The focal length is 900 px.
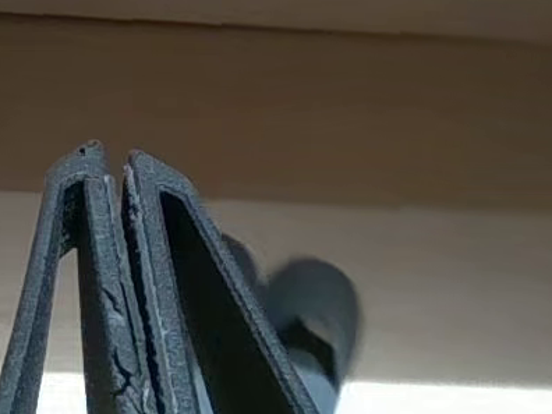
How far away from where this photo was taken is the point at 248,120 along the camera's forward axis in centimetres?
123.9

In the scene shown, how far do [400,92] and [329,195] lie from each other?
0.271 meters

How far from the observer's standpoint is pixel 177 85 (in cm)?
126.6

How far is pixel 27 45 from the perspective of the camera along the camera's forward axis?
1.262 meters

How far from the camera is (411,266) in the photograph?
3.611 feet

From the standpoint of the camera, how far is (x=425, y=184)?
1215 millimetres

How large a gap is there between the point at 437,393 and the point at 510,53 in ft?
2.288

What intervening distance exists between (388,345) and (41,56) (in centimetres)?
62.2

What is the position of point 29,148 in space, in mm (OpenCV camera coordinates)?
(-307, -74, 1100)

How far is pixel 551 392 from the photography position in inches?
39.74

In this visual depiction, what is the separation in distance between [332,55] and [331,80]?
67mm

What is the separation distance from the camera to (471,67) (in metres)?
1.441

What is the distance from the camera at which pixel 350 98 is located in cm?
132.5

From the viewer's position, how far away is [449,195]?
3.973ft

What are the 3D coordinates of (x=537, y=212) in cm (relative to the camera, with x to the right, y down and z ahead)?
(30.9, 0.7, 122.3)

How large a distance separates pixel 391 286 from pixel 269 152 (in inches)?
9.60

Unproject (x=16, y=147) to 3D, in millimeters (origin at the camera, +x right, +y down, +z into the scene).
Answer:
(-325, -76, 1100)
